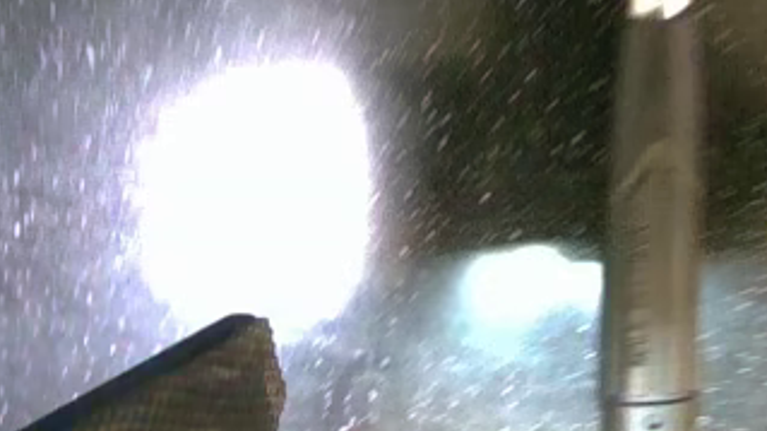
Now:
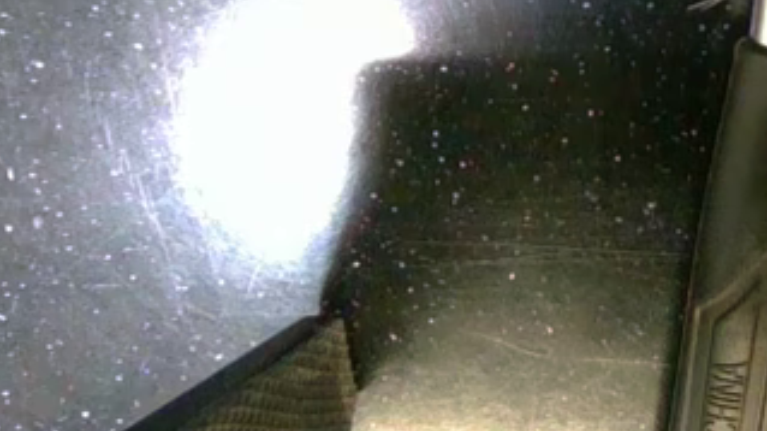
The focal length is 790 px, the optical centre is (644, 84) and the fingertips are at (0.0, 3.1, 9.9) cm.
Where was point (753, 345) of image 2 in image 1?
[653, 211]
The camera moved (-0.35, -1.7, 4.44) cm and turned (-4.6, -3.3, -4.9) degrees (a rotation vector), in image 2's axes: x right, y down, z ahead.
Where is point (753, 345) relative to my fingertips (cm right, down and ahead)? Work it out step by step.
In image 1: (653, 211)
Lens distortion: small
Without the rotation = (653, 211) rotated by (4.6, 3.3, 4.9) degrees = (690, 149)
Shift in y = 149 - 345 = -196 px
Pixels from centre = 149 - 84 = 65 px
Depth = (focal length * move down - pixels from centre * move ahead) / shift = (790 * (-1.7) - 65 * 4.44) / (-196) = (-1343 - 288.6) / (-196) = -1631.6 / (-196) = 8.3 cm
Right of the camera = (x - centre x) * depth / focal length = (753 - 644) * 8.3 / 790 = 1.1 cm
Down from the camera = (y - centre y) * depth / focal length = (345 - 84) * 8.3 / 790 = 2.7 cm
From the fingertips = (right, down, depth) - fingertips = (1.1, 2.7, 8.3) - (0.0, 3.1, 9.9) = (1.1, -0.4, -1.6) cm
Between the fingers? maybe
